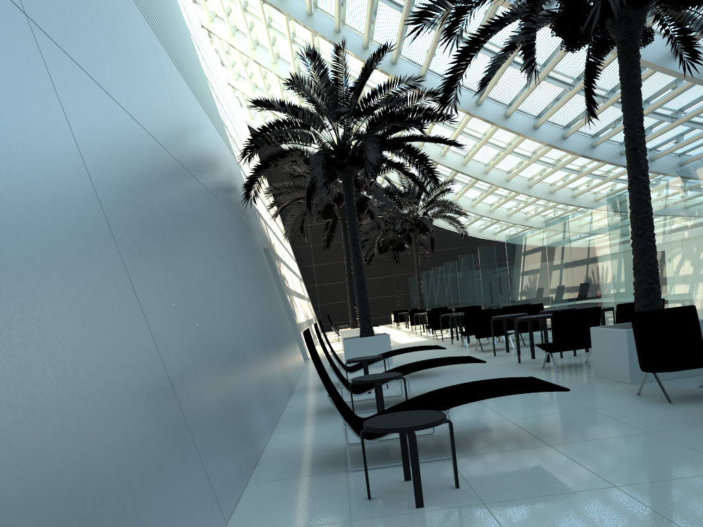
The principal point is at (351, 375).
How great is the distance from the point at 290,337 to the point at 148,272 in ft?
30.5

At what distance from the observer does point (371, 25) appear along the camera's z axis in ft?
54.7

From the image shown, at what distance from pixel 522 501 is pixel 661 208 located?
7246 millimetres

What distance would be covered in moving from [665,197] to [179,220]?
279 inches

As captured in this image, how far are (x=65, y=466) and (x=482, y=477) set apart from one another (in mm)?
2840

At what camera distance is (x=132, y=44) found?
6668 mm

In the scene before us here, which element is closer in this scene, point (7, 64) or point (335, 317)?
point (7, 64)

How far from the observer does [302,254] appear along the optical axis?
122ft

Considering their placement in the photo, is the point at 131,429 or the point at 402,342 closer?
the point at 131,429

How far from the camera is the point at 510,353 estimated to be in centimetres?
1198

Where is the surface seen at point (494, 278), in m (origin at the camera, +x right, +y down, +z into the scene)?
(4.34, -2.91, 18.17)

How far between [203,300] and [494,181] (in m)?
21.6

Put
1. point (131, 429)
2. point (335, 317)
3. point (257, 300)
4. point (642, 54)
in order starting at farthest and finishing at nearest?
point (335, 317) → point (642, 54) → point (257, 300) → point (131, 429)

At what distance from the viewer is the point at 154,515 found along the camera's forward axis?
280 cm

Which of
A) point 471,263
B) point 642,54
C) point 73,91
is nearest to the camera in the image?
point 73,91

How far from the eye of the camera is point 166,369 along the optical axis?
376cm

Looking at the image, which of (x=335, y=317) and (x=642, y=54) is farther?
(x=335, y=317)

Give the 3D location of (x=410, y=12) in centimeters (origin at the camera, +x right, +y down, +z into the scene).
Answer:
(149, -922, 1524)

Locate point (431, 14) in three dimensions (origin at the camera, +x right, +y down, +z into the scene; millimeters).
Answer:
(939, -4237, 7026)

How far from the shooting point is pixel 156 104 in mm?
6824

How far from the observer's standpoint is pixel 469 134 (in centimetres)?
2150

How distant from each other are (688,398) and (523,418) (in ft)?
5.41

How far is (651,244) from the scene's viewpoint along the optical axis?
7.33m
